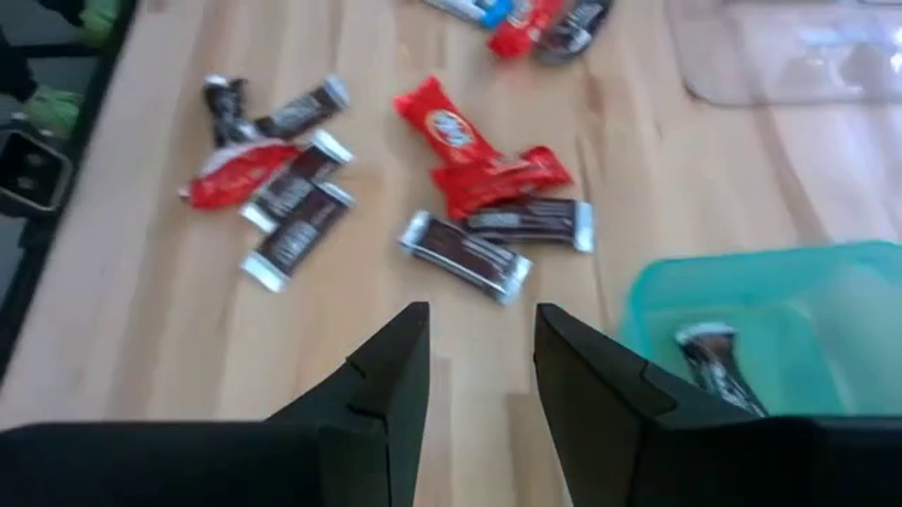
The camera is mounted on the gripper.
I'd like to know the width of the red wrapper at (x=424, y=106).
Close to 1.1 inches.
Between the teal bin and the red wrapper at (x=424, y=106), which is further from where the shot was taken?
That would be the red wrapper.
